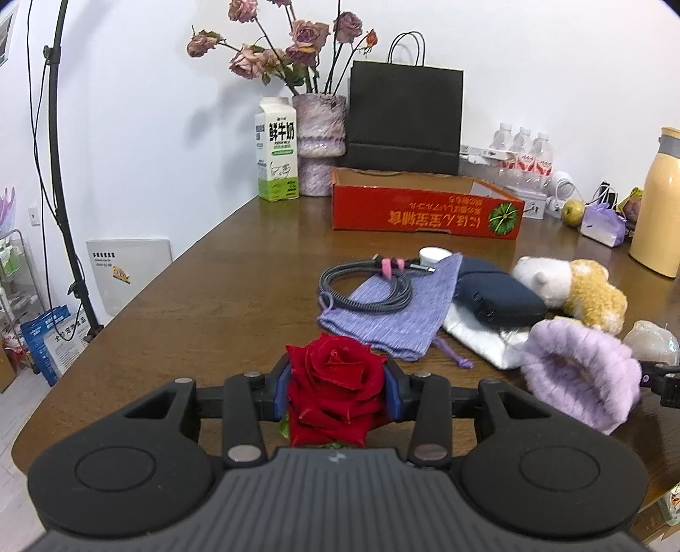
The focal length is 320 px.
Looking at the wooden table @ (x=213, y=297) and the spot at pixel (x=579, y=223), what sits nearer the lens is the wooden table @ (x=213, y=297).
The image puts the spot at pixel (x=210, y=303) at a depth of 0.290 meters.
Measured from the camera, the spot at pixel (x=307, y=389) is 0.123 meters away.
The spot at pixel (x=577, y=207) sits 0.596 meters from the camera.
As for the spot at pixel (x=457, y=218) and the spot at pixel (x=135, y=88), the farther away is the spot at pixel (x=135, y=88).
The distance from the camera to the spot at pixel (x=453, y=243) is 0.454 meters.
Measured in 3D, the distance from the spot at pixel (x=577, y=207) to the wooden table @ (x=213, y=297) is 0.796 meters.
